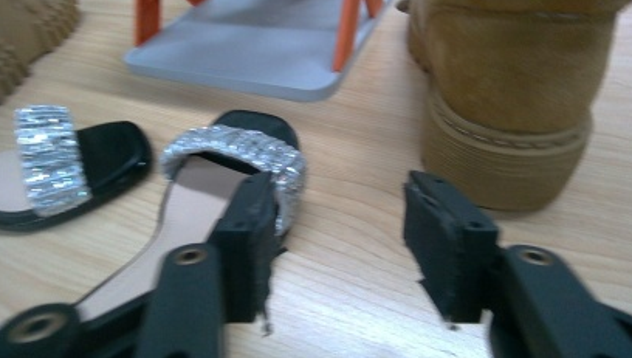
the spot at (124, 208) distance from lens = 22.7 centimeters
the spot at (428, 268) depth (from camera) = 8.6 centimeters
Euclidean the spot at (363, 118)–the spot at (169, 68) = 20.3 centimeters
